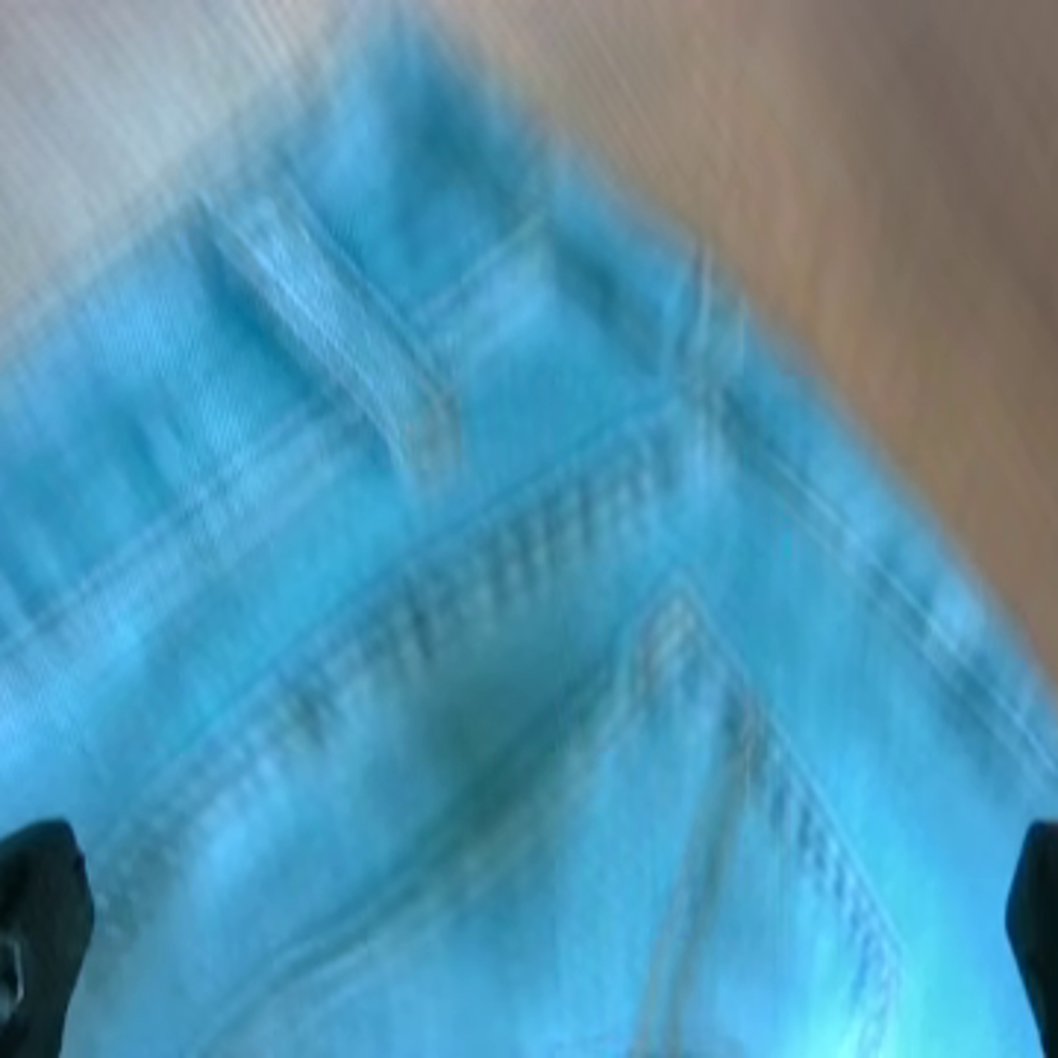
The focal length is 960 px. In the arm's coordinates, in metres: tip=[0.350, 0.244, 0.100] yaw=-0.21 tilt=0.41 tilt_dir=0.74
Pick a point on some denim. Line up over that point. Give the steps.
Denim: pixel (401, 583)
Going straight down, the gripper lands at: (423, 623)
Error right in the image ≈ -0.004 m
Error up in the image ≈ 0.009 m
Image right, in the arm's axes = (cos(yaw), sin(yaw)) = (cos(-0.21), sin(-0.21)) = (0.978, -0.208)
Image up, in the arm's axes = (-sin(yaw), cos(yaw)) = (0.208, 0.978)
Move = error right · image right + error up · image up = -0.004 · (0.978, -0.208) + 0.009 · (0.208, 0.978) = (-0.002, 0.010) m
New position = tip + move = (0.350, 0.244) + (-0.002, 0.010) = (0.348, 0.254) m
Distance to move = √((-0.002)² + 0.010²) = 0.010 m
Already lined up (within 0.02 m)? 0.010 < 0.02, so yes
